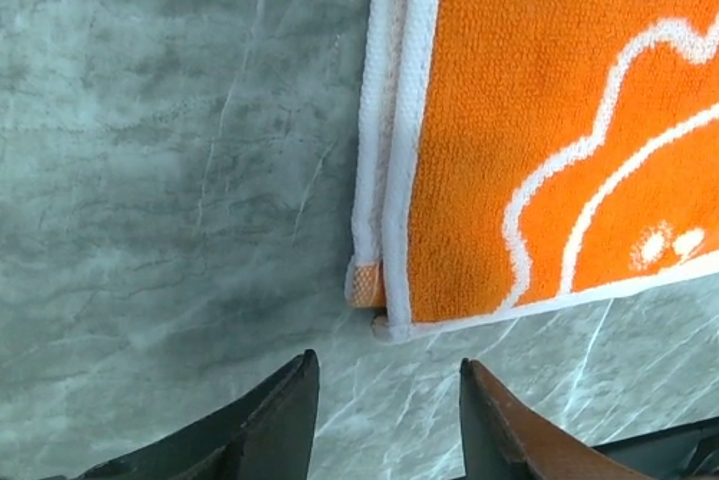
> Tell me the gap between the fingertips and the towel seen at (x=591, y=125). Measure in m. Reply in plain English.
Distance from the claw tips to the towel is estimated at 0.08 meters.
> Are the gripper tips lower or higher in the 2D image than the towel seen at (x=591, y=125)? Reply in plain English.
The gripper tips are lower in the 2D image.
